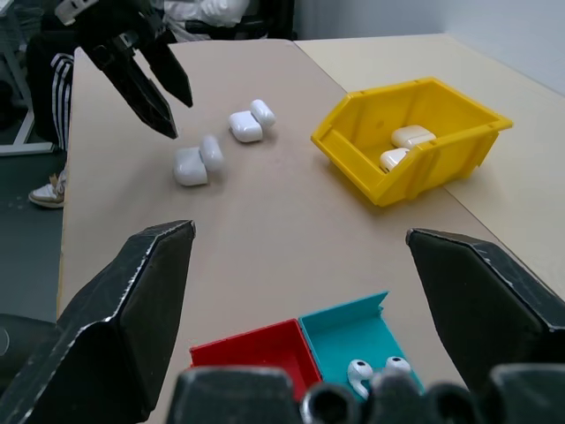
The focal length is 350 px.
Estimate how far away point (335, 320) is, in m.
0.244
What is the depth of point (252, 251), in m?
0.299
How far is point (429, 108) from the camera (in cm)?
42.7
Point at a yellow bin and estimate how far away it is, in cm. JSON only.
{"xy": [434, 158], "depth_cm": 32.3}
